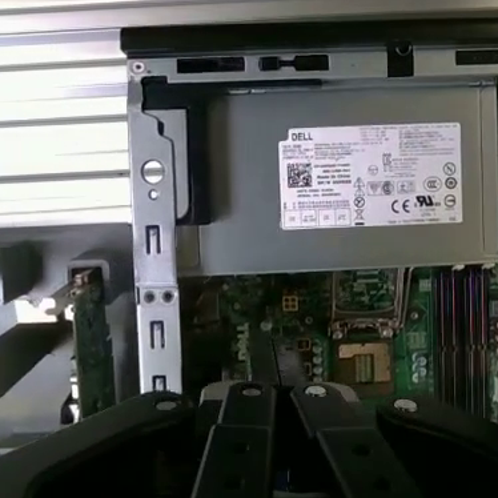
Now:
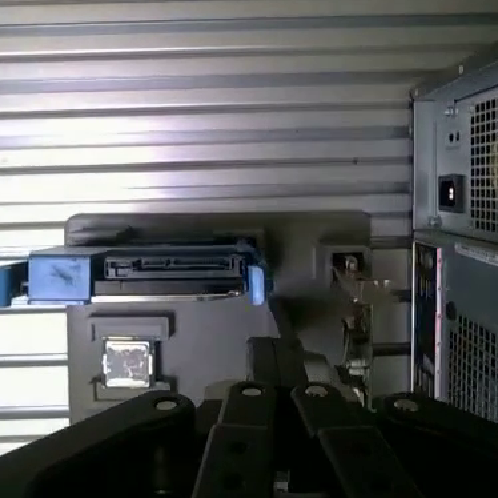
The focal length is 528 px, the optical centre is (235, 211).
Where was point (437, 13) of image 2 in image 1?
[194, 23]
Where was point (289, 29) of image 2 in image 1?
[46, 44]
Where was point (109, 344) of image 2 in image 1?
out of view
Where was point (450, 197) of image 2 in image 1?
hidden
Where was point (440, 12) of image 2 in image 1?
[197, 21]
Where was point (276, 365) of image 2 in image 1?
on the gripper
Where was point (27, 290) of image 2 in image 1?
out of view
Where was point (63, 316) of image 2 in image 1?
out of view
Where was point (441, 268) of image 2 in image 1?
hidden
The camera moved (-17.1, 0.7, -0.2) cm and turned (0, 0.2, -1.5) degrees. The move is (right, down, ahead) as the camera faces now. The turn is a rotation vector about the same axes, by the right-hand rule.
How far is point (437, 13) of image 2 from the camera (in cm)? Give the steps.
In image 1: (194, 23)
Lens distortion: small
Corrected for the turn = (194, 23) rotated by (0, -0.2, 1.5) degrees = (197, 22)
Parallax in x = 197 - 437 = -240 px
Pixels from centre = 197 - 235 = -38 px
Depth = (focal length * move right - pixels from centre * move ahead) / parallax = (528 * (-17.1) - (-38) * (-0.2)) / (-240) = (-9028.8 - 7.6) / (-240) = -9036.4 / (-240) = 37.7 cm
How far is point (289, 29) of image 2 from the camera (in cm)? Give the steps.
In image 1: (46, 44)
Lens distortion: small
Corrected for the turn = (46, 44) rotated by (0, -0.2, 1.5) degrees = (48, 39)
Parallax in x = 48 - 289 = -241 px
Pixels from centre = 48 - 235 = -187 px
Depth = (focal length * move right - pixels from centre * move ahead) / parallax = (528 * (-17.1) - (-187) * (-0.2)) / (-241) = (-9028.8 - 37.4) / (-241) = -9066.2 / (-241) = 37.6 cm
